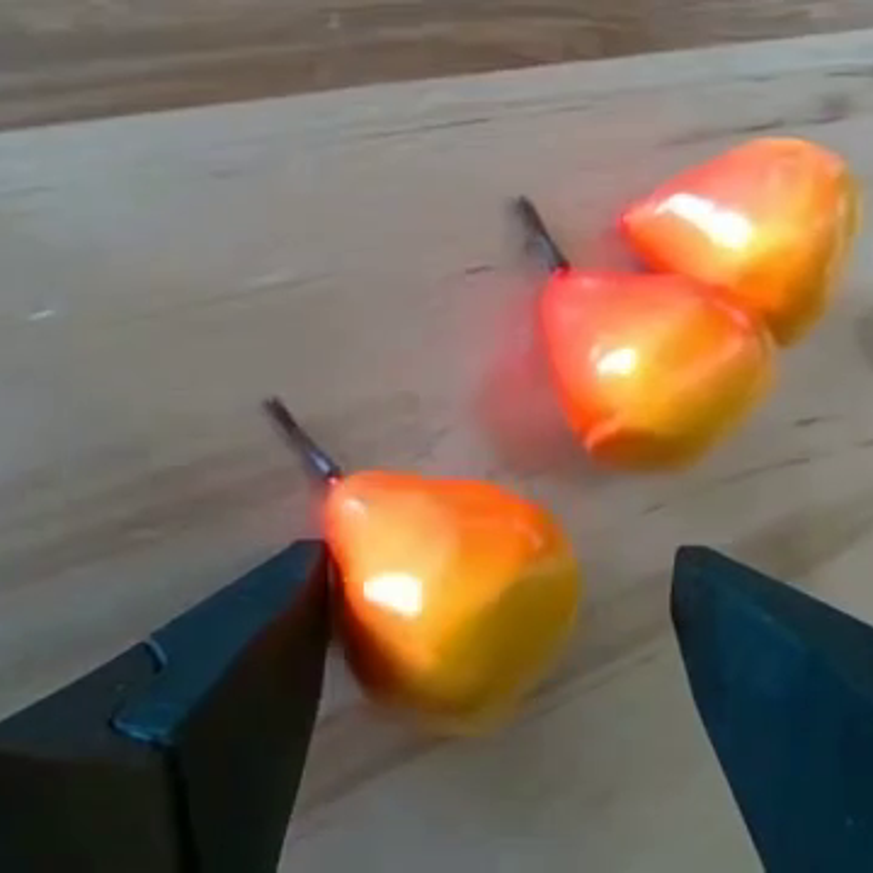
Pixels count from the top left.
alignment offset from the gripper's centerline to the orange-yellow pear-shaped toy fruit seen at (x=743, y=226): 3.7 centimeters right, 4.6 centimeters up
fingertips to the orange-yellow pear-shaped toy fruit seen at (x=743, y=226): 6.4 centimeters
